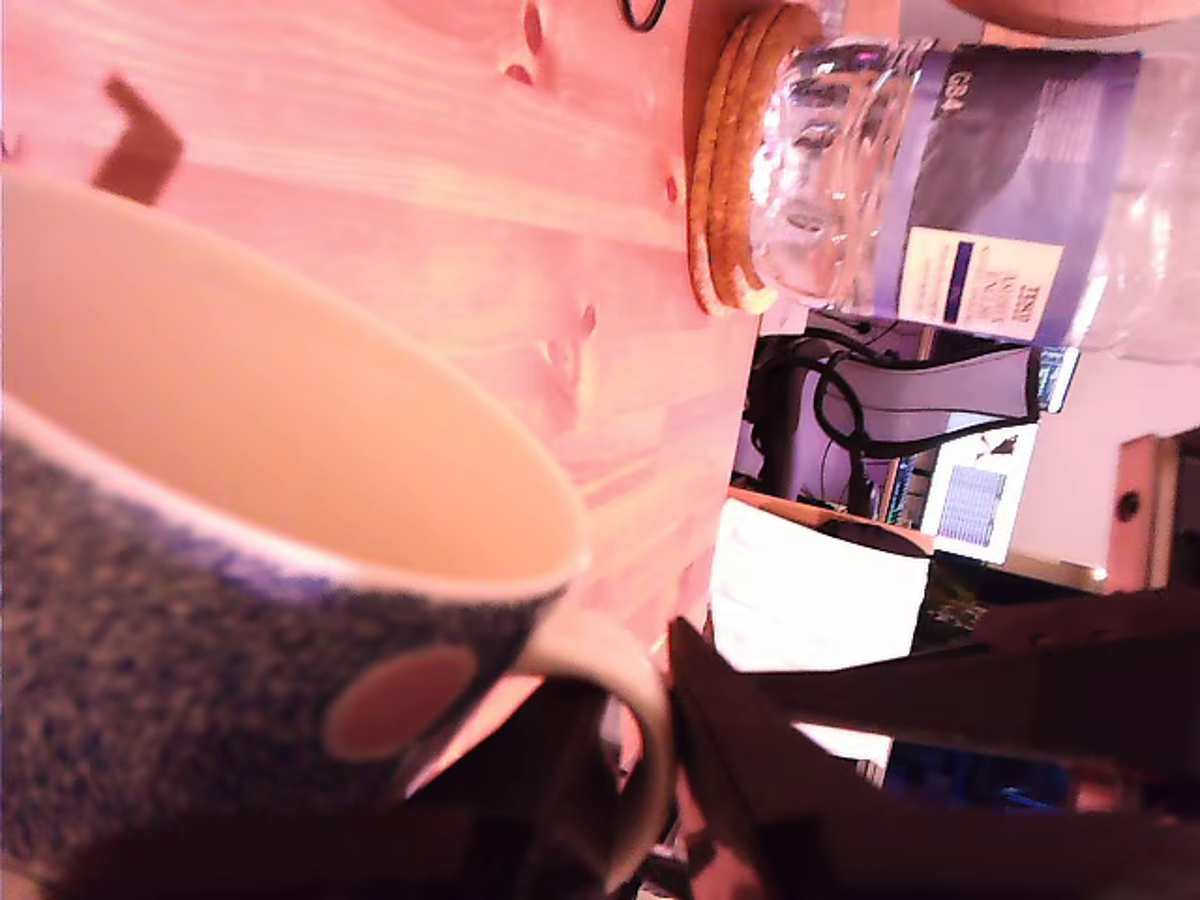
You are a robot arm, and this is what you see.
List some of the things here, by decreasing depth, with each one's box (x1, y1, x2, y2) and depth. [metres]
computer monitor: [921, 424, 1037, 564]; 4.069 m
grey office chair: [735, 328, 1041, 516]; 2.723 m
cork coaster: [707, 8, 784, 311]; 0.524 m
cork coaster: [709, 6, 821, 315]; 0.481 m
cork coaster: [688, 19, 750, 315]; 0.474 m
clear plastic water bottle: [750, 38, 1200, 364]; 0.457 m

